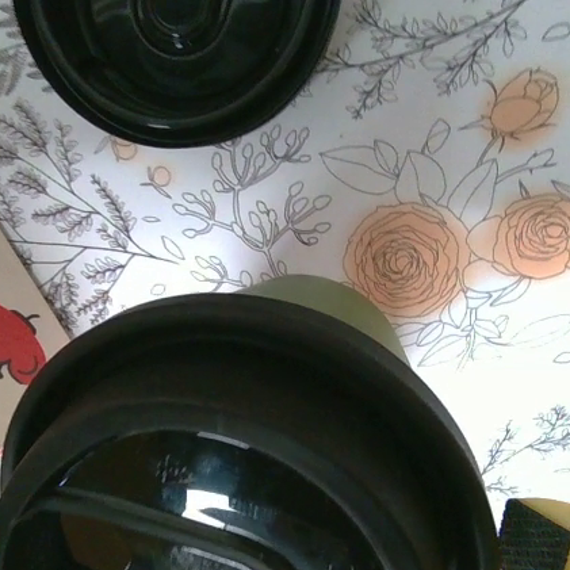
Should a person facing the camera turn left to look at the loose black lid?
no

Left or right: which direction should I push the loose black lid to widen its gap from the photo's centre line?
left

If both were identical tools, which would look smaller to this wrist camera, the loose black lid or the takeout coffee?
the loose black lid

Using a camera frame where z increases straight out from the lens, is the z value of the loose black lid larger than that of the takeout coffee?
yes

